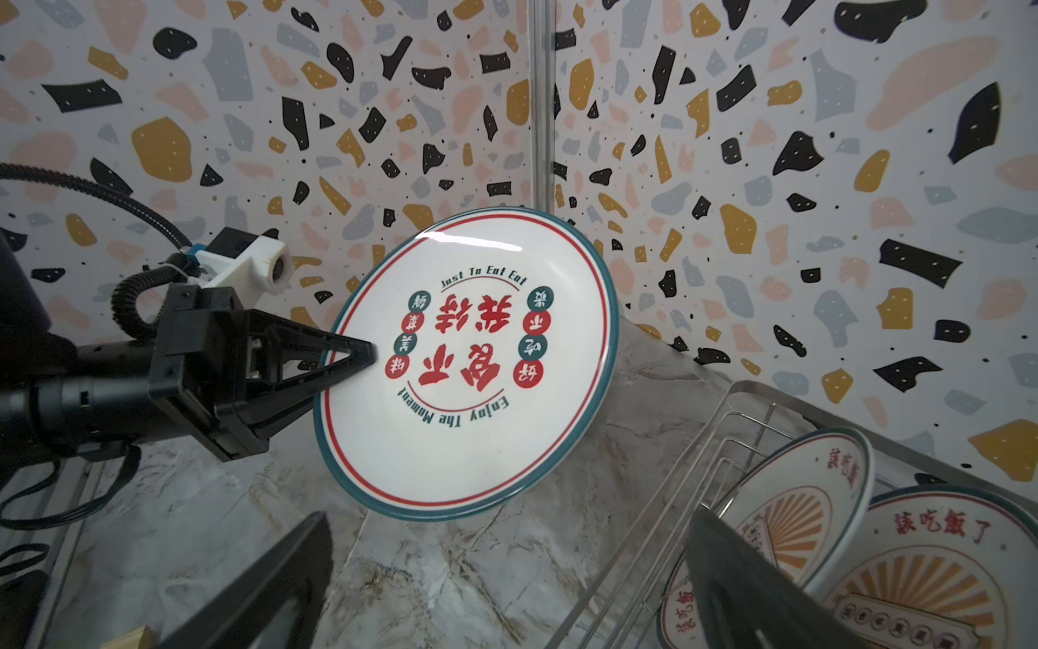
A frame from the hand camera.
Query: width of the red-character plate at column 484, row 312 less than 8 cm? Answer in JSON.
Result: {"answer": false}
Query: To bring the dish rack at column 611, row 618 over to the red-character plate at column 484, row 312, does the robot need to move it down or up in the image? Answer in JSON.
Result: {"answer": "up"}
